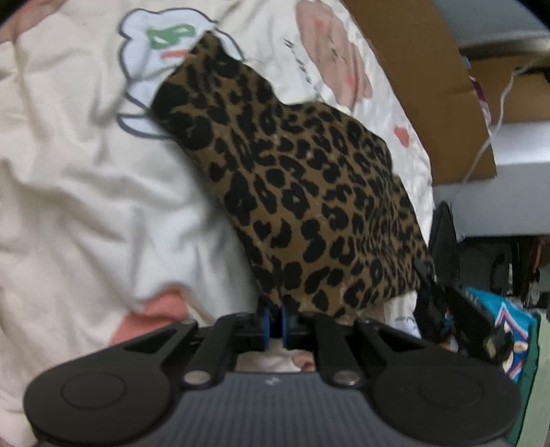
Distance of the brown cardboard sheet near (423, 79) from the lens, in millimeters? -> roughly 451 mm
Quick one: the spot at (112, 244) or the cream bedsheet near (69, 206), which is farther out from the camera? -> the spot at (112, 244)
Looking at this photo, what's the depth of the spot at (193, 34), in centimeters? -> roughly 15.1 cm
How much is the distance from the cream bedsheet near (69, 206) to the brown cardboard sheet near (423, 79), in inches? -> roughly 27.7 in
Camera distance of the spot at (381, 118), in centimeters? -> roughly 38.2 cm
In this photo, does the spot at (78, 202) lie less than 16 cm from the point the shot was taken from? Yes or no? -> yes
